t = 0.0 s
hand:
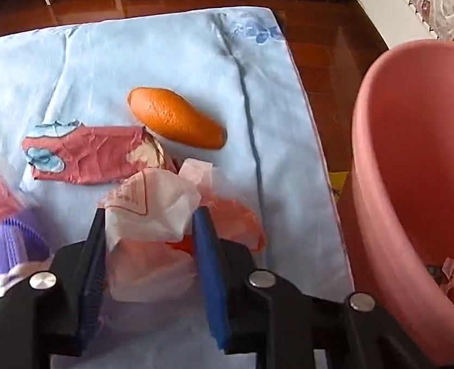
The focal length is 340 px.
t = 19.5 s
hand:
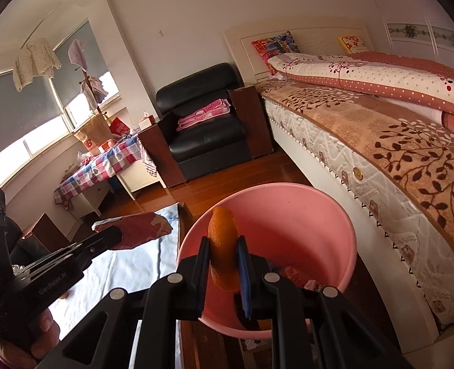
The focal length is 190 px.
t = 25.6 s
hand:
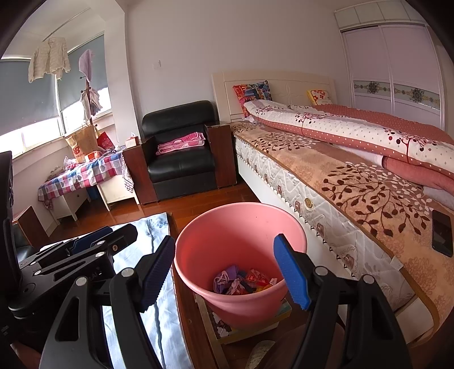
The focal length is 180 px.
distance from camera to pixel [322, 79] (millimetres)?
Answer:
approx. 1796 millimeters
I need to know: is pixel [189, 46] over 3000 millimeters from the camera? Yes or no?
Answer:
no
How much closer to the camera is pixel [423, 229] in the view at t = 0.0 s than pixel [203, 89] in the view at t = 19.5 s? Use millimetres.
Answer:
1275 millimeters
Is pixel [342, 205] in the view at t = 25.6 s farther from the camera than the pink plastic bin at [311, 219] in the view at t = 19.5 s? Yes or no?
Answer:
yes
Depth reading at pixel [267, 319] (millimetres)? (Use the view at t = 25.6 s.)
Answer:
approx. 302 millimeters
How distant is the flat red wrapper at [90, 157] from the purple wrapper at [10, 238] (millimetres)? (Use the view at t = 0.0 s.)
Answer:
approx. 62 millimeters
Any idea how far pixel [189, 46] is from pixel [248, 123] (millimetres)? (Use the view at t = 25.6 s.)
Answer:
approx. 1247 millimeters
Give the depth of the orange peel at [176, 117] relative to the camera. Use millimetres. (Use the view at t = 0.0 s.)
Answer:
approx. 189 millimeters
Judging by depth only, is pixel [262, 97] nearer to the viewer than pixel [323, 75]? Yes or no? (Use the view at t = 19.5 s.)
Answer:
no
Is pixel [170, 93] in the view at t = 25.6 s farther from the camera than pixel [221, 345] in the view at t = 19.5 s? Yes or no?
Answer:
yes
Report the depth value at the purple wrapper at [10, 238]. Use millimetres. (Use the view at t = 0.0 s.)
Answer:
approx. 133 millimeters
